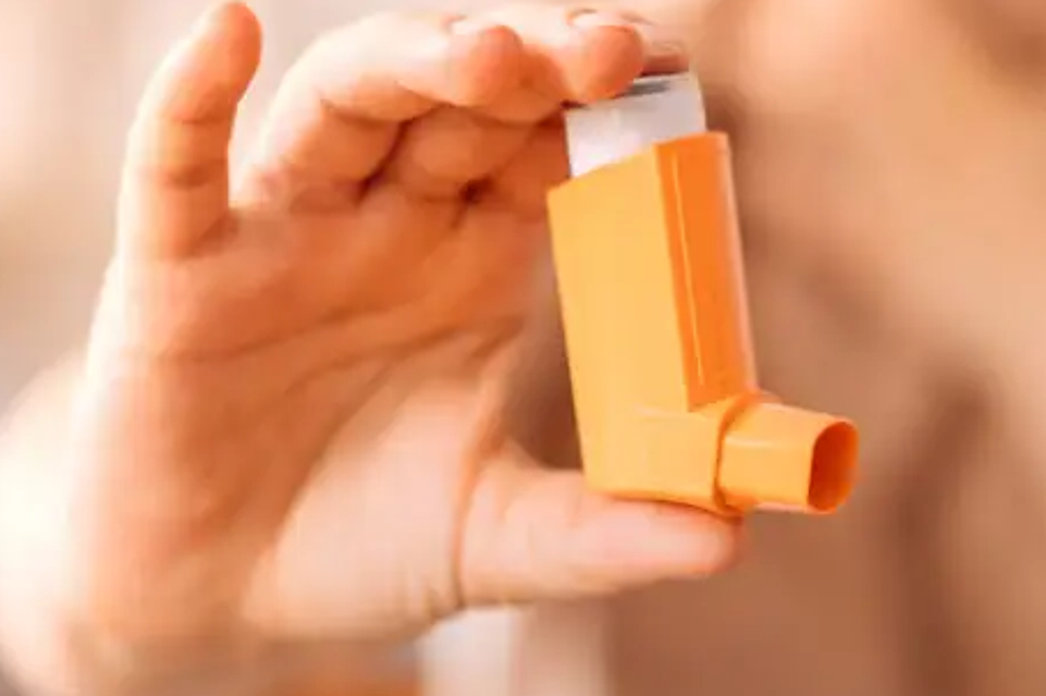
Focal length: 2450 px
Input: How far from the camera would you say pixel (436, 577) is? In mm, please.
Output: Depth: 482 millimeters.
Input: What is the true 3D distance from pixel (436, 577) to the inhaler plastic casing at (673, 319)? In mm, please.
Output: Roughly 84 millimeters in a straight line.
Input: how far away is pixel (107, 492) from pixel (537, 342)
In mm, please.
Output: 88 millimeters or so.
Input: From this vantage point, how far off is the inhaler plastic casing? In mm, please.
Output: 434 millimeters.
